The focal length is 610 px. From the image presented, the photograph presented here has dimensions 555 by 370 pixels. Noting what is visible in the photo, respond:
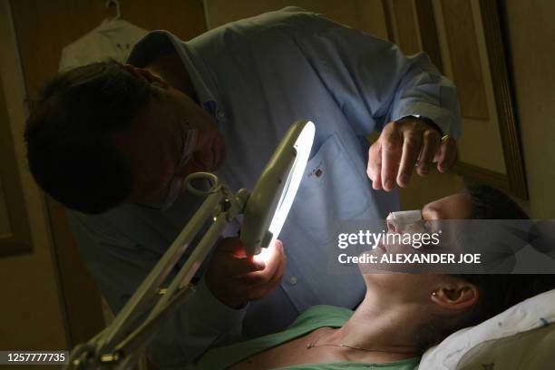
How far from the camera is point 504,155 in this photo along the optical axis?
1353 millimetres

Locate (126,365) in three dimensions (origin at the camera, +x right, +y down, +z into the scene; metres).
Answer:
(-0.11, 0.13, 0.45)

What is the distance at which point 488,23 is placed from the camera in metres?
1.29

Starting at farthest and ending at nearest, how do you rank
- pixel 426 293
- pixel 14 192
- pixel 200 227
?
pixel 14 192 → pixel 426 293 → pixel 200 227

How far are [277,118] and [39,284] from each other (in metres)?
1.83

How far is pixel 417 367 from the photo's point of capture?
991 millimetres

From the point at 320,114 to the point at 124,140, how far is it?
1.40 feet

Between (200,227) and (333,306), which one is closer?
(200,227)

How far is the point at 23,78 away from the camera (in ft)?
8.17

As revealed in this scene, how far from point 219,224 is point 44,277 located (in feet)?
7.34

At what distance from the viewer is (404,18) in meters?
1.97

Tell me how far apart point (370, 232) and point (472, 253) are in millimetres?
189

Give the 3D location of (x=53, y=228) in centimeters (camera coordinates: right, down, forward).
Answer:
(-95, 19, 261)

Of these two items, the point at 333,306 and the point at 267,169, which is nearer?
the point at 267,169

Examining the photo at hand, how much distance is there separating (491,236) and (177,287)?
608 millimetres

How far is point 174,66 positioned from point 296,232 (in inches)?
15.1

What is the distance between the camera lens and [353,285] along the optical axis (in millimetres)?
1196

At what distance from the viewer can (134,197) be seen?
2.91 ft

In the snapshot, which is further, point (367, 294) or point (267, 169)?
point (367, 294)

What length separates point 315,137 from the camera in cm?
113

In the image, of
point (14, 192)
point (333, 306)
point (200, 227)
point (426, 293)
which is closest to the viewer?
point (200, 227)

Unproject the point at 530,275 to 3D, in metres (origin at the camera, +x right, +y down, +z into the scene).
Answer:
(0.40, 0.14, 0.96)

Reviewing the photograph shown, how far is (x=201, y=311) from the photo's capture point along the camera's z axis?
101cm
